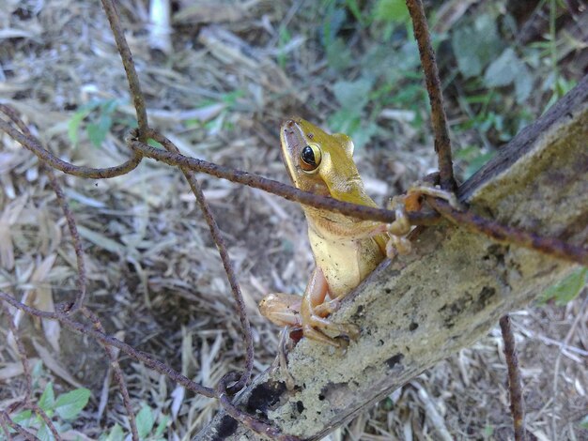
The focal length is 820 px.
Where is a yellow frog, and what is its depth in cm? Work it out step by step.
Pixel: (327, 232)
Edge pixels: (325, 132), (327, 342)
Apparent size = √((327 − 325)² + (342 − 132)²) = 210 px
Real size ≈ 6.0 cm
Depth = focal length × real size ÷ apparent size = 820 × 6.0 ÷ 210 = 23.4 cm
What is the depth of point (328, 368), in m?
0.189
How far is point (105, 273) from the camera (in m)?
0.310
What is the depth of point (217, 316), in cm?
30.7
